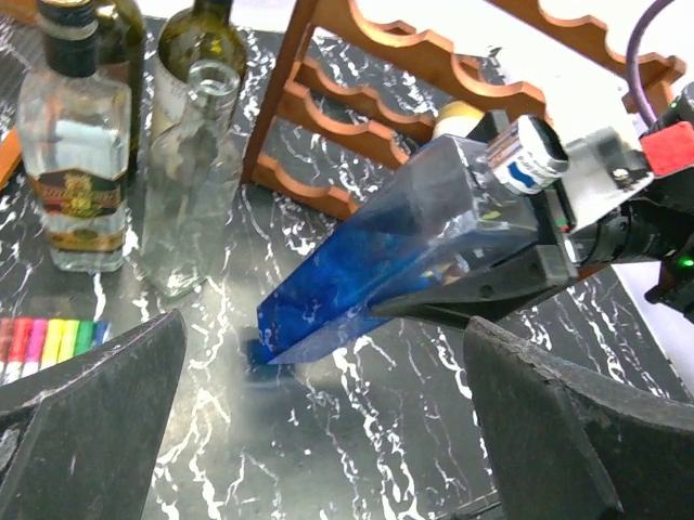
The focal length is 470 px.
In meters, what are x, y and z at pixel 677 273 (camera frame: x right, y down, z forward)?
(0.213, 0.009, 0.308)

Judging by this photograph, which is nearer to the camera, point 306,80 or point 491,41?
point 306,80

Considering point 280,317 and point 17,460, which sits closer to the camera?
point 17,460

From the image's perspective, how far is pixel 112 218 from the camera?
1.226 feet

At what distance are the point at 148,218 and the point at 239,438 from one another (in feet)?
0.706

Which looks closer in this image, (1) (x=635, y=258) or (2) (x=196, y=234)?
(1) (x=635, y=258)

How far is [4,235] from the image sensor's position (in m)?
0.428

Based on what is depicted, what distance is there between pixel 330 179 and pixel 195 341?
284 millimetres

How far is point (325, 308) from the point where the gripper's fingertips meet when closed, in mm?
196

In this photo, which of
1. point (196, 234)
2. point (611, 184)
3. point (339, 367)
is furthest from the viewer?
point (339, 367)

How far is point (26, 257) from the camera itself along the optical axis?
0.427 meters

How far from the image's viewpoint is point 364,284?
0.304 m

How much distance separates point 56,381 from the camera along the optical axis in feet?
0.277

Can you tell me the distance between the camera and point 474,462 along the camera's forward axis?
0.512 meters

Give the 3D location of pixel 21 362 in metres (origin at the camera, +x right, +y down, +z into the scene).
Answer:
(-0.272, 0.085, 0.376)

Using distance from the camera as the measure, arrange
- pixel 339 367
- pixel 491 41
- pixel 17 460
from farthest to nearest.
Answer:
pixel 491 41 → pixel 339 367 → pixel 17 460

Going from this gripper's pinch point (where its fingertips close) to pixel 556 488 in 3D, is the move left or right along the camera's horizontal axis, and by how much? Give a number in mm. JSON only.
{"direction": "right", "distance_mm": 48}

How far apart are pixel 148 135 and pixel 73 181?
24.0 cm

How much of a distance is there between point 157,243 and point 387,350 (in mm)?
276

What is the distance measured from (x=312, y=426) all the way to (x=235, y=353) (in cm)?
10.5

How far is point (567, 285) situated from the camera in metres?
0.249

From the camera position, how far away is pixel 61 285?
0.427 m

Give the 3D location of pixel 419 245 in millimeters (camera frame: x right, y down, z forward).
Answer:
(39, -8, 260)

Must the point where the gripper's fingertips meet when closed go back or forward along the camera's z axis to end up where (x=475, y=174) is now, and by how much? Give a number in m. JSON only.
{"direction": "forward", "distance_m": 0.090}

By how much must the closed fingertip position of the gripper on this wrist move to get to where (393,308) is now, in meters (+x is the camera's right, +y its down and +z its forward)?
(0.038, 0.012, 0.156)

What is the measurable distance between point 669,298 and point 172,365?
313mm

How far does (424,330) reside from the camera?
1.865 feet
